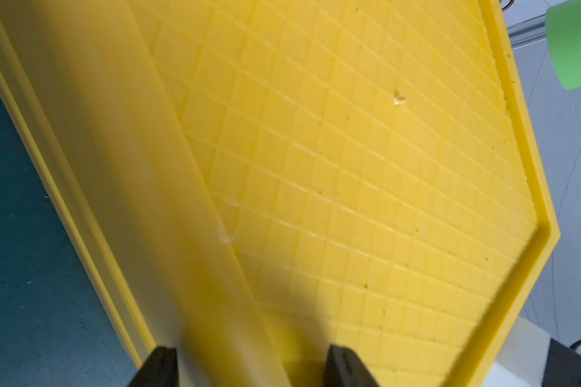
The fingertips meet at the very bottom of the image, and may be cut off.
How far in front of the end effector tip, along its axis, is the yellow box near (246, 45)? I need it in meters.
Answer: 0.023
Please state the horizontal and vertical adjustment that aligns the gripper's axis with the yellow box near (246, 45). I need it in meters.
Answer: left by 0.002, then up by 0.075
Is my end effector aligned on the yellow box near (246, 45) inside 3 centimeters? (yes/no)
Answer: No
